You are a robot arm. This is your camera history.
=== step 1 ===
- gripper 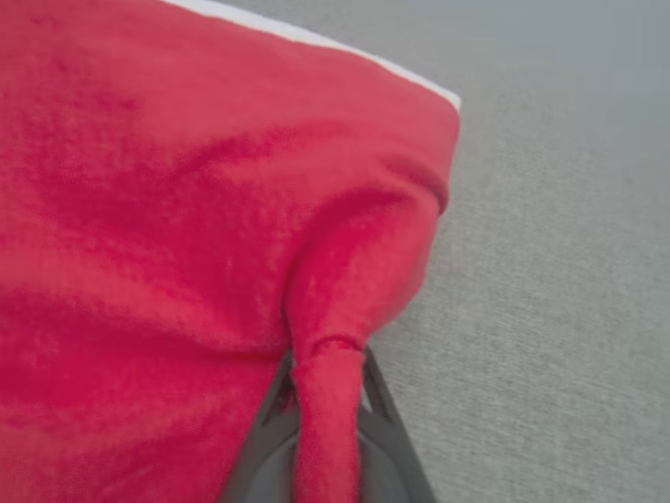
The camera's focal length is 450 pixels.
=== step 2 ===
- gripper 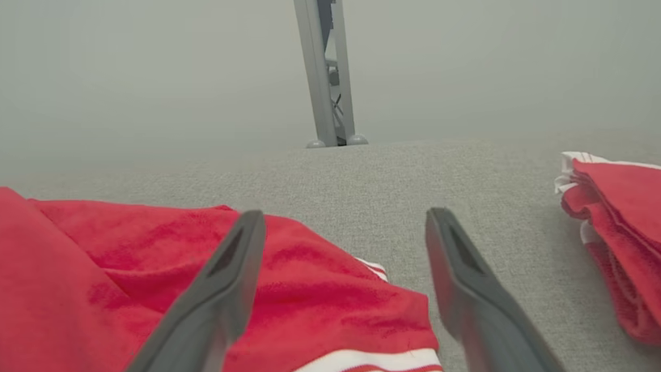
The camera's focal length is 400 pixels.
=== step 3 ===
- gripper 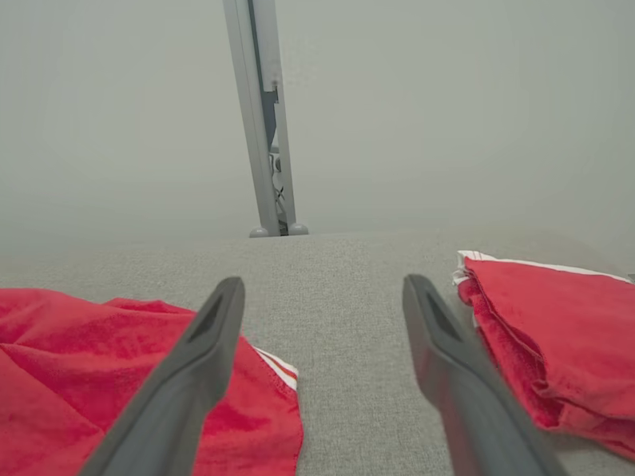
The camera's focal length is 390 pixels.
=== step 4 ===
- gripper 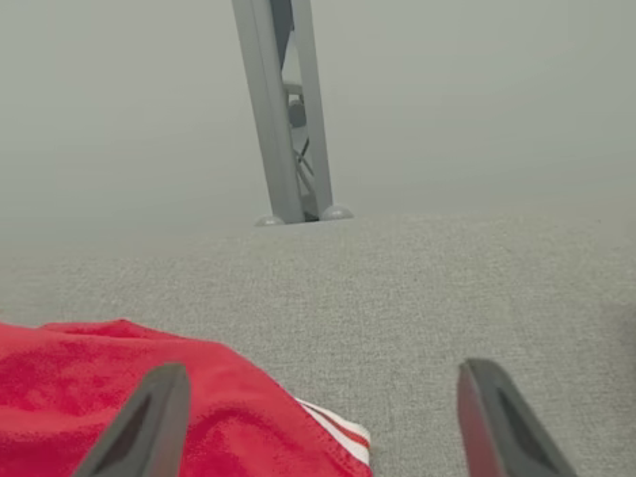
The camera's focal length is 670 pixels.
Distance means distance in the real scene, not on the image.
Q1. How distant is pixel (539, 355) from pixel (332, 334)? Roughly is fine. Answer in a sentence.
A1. From pixel (332, 334) to pixel (539, 355) it is 10 cm.

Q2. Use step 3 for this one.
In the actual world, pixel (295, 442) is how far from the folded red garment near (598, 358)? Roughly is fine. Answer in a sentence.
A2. The real-world distance between pixel (295, 442) and the folded red garment near (598, 358) is approximately 18 cm.

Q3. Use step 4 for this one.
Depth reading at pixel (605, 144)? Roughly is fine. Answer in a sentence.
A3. In camera coordinates, pixel (605, 144) has a depth of 73 cm.

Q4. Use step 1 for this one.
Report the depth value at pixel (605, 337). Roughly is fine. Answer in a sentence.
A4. From where the picture was taken, pixel (605, 337) is about 18 cm away.

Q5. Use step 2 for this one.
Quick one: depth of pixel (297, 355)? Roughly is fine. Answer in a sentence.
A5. The camera sees pixel (297, 355) at a depth of 17 cm.

